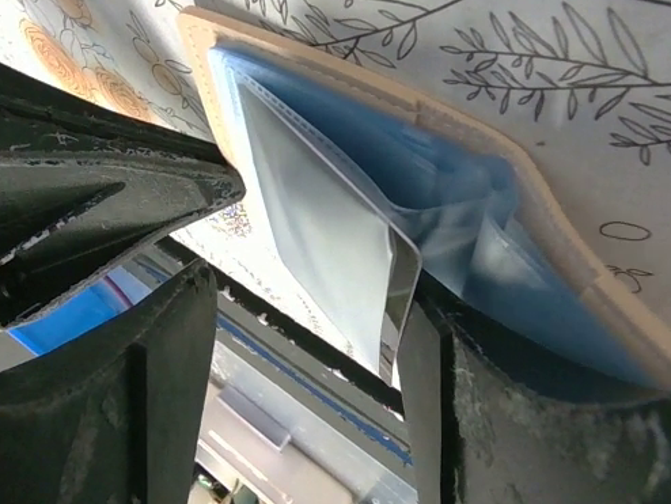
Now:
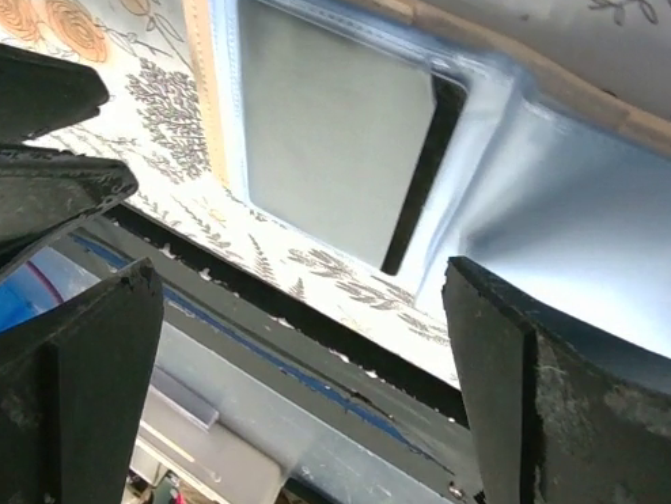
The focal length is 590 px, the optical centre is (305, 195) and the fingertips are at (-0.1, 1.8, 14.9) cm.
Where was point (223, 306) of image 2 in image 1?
[282, 348]
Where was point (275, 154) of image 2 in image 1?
[291, 228]
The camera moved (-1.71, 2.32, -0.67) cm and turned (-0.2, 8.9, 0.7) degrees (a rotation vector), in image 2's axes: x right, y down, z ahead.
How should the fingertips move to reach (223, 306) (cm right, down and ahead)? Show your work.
Match in image 1: (282, 348)
Lens distortion: small
Corrected for the turn = (282, 348) rotated by (0.2, -8.9, -0.7) degrees = (191, 349)
Disparity in y = 349 - 306 = 43 px
Pixels from centre = 349 - 195 = 154 px
Depth = (focal length * move down - pixels from centre * move ahead) / disparity = (590 * 2.32 - 154 * (-0.67)) / 43 = (1368.8 - (-103.18)) / 43 = 1471.98 / 43 = 34.2 cm
Right of the camera = (x - centre x) * depth / focal length = (223 - 305) * 34.2 / 590 = -4.8 cm
Down from the camera = (y - centre y) * depth / focal length = (306 - 195) * 34.2 / 590 = 6.4 cm
Offset = (right, down, depth) - fingertips = (-4.8, 6.4, 34.2) - (-0.1, 1.8, 14.9) = (-4.7, 4.6, 19.3) cm
Between the fingers? no
